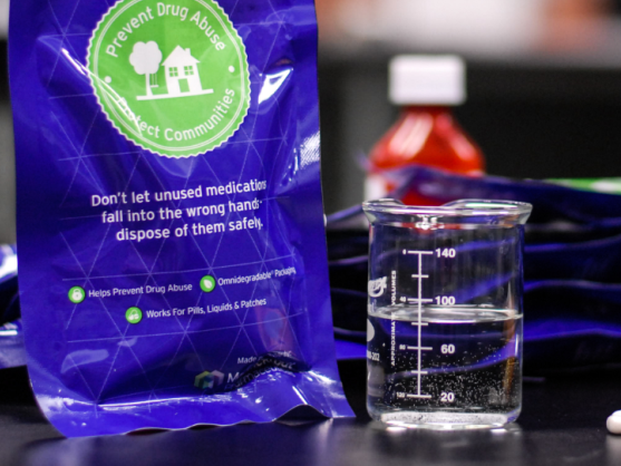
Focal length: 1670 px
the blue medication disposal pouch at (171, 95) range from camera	0.599 m
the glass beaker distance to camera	0.581 m
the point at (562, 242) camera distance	0.688 m
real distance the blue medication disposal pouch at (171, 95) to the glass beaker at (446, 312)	0.126 m
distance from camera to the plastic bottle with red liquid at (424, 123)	0.853 m
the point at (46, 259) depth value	0.585 m
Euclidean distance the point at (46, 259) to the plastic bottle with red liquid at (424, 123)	0.301 m
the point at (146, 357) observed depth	0.588 m
